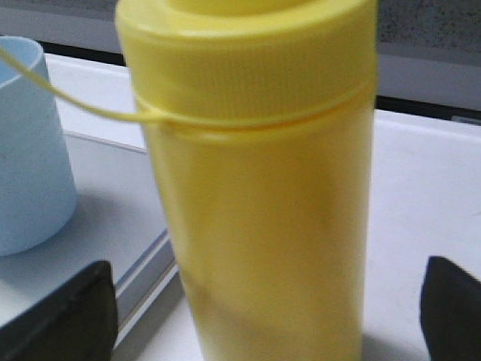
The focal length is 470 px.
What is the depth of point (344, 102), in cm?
10.3
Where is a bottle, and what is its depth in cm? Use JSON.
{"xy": [248, 43], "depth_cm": 8.8}
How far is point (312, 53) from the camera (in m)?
0.092
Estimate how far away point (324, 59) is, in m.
0.094
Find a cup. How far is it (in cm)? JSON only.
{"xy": [19, 180], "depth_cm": 20.1}
